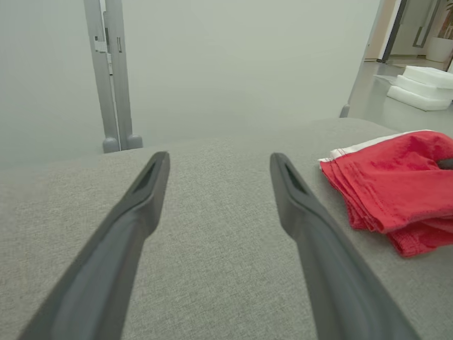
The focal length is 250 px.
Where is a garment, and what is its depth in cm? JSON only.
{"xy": [435, 207], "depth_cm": 23.2}
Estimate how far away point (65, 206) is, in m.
0.28
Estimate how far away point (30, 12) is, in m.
0.51
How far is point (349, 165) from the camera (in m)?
0.30
